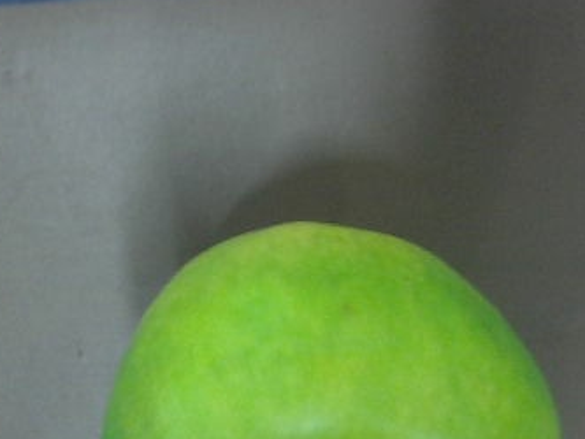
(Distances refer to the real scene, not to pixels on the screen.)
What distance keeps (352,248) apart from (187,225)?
65 millimetres

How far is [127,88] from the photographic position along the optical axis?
0.178 metres

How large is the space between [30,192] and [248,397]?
9.2 centimetres

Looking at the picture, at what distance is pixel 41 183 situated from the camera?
0.185 metres

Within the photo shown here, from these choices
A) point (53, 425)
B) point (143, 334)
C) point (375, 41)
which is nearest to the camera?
point (143, 334)

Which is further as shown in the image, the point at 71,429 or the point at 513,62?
the point at 71,429

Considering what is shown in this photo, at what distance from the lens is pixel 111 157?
183 mm

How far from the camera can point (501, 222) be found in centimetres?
18.7

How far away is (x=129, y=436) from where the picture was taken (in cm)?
12.8

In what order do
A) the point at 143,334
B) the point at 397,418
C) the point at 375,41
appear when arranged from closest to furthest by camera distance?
1. the point at 397,418
2. the point at 143,334
3. the point at 375,41

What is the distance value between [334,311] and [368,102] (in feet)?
0.233

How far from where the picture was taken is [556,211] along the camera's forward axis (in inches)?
7.35

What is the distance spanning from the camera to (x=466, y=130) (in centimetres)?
18.1

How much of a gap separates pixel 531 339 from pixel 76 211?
0.111 m

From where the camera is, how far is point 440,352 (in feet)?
0.396

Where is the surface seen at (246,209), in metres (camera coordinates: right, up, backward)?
(-0.011, 0.002, -0.186)

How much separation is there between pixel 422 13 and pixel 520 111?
0.101 feet

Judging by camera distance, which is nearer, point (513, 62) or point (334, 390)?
point (334, 390)

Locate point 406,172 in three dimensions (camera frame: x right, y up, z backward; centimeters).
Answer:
(2.6, 1.0, -18.4)

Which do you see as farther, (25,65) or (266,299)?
(25,65)

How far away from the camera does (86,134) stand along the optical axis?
0.181 meters

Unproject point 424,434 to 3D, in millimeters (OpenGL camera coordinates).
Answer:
(19, -30, -116)

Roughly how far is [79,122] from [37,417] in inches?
3.01
